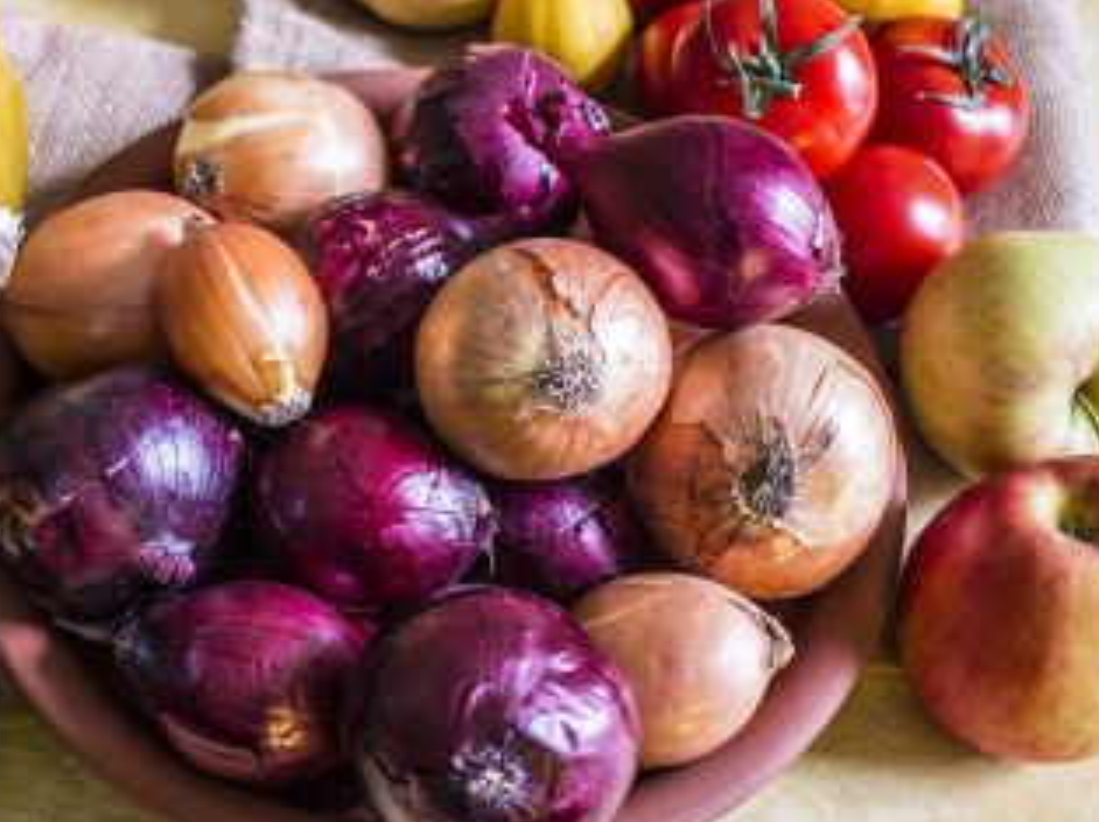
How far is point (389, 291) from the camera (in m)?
0.66
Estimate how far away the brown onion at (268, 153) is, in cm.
72.0
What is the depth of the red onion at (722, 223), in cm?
64.7
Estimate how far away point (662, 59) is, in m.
0.85
